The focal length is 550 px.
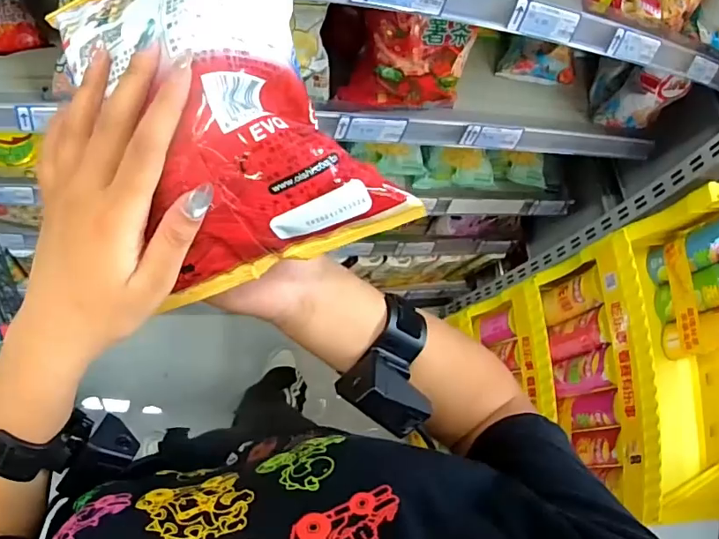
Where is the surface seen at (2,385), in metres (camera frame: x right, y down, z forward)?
(-0.188, 0.072, 0.247)

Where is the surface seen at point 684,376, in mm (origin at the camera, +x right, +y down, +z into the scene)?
(621, 218, 874)

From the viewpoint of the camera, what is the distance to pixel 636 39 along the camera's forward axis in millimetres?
568

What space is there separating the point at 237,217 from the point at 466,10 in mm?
354

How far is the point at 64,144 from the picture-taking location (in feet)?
0.776

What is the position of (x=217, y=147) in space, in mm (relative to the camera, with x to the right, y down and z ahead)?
(-64, -55, 236)

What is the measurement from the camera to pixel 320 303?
0.350 metres

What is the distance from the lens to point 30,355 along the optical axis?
0.782 ft

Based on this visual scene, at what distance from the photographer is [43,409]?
256mm

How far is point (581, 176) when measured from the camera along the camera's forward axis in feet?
3.899

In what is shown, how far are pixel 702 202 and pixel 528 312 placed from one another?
42.7 cm

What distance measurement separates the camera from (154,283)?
0.805 ft

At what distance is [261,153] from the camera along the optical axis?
240 millimetres

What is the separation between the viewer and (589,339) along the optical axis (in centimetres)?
91.1

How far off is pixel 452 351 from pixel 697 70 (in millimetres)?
596

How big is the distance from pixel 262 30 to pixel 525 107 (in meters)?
0.622

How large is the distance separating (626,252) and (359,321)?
24.36 inches
